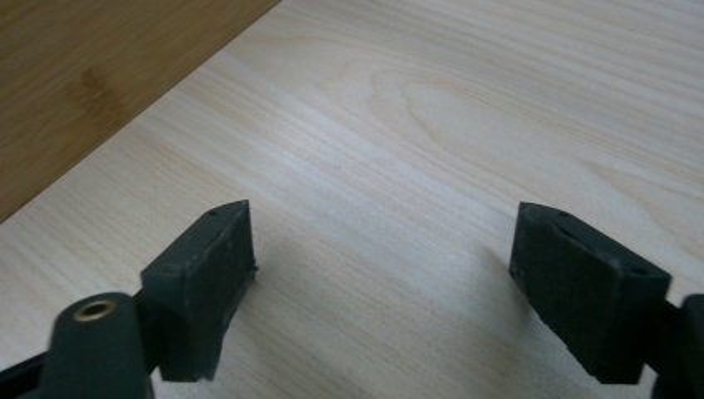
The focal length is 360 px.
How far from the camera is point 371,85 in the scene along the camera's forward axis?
5.56 inches

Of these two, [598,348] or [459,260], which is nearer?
[598,348]

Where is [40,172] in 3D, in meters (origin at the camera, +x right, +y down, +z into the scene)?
(-0.098, -0.009, 0.113)

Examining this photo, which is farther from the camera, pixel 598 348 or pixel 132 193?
pixel 132 193

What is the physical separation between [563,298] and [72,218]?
0.448 feet

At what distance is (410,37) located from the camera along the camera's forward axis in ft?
0.51

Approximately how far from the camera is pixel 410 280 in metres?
0.10

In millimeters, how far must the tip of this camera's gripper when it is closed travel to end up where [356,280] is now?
20

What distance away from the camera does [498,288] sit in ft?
0.33

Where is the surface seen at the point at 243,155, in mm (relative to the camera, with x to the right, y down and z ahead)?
(-37, -15, 124)

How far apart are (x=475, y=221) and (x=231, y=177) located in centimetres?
8.0

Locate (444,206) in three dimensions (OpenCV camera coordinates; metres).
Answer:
(0.029, 0.003, 0.115)

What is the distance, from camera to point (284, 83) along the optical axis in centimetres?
14.2

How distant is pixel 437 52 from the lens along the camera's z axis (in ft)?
0.50

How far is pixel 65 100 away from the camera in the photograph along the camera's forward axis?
109mm

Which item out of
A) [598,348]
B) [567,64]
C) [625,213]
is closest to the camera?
[598,348]

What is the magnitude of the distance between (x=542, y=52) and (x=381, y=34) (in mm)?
69

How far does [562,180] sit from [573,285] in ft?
0.20

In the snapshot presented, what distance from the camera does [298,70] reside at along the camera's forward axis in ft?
0.48

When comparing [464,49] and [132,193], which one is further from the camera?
[464,49]

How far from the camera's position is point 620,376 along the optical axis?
0.06m

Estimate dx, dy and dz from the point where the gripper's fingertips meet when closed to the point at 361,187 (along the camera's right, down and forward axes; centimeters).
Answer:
(-0.6, -1.0, 0.6)

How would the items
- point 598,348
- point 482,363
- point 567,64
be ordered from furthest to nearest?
point 567,64, point 482,363, point 598,348

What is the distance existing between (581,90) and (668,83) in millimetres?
36

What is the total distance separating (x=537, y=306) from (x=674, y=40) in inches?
6.01

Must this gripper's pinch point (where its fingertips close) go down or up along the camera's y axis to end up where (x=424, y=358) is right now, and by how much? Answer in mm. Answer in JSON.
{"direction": "down", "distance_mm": 34}

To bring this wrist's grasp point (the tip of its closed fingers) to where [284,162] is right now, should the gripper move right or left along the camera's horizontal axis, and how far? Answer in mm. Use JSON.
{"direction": "left", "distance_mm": 31}
